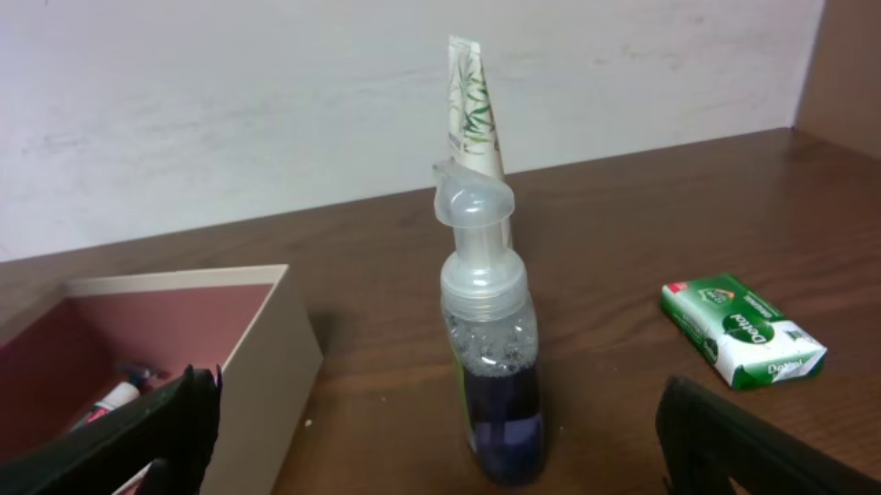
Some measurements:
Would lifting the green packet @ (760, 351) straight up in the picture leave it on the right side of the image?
Yes

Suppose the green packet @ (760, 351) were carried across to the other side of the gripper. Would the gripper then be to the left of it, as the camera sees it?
No

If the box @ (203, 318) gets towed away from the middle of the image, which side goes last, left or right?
Right

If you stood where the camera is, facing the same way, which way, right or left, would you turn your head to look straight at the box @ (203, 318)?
Left

